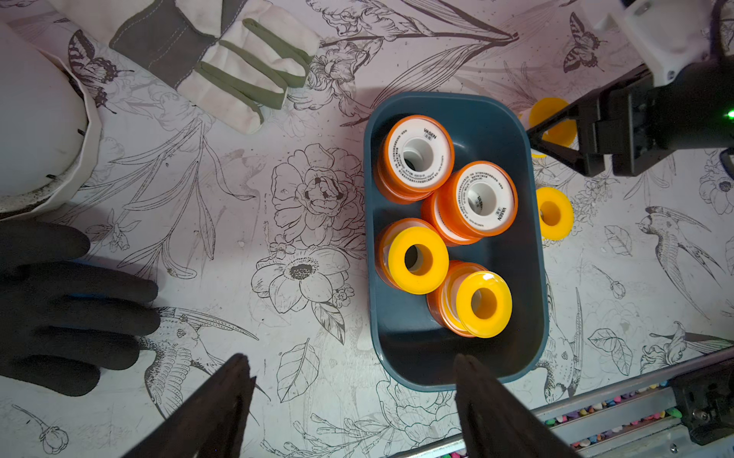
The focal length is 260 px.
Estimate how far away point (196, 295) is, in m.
0.255
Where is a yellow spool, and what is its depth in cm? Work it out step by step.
Position in the image: (554, 204)
Endpoints: (553, 187), (559, 239)
Apparent size = √((559 - 553)² + (239 - 187)²) = 52 px
Actual size ≈ 5.7 cm
Distance = focal length × actual size / apparent size = 260 × 5.7 / 52 = 28.5 cm
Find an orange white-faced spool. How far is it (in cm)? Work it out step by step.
Position in the image: (416, 155)
Endpoints: (382, 150), (450, 172)
Apparent size = √((450 - 382)² + (172 - 150)²) = 71 px
Actual size ≈ 7.2 cm
Distance = focal length × actual size / apparent size = 260 × 7.2 / 71 = 26.4 cm
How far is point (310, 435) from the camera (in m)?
0.255
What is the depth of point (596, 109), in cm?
21.2
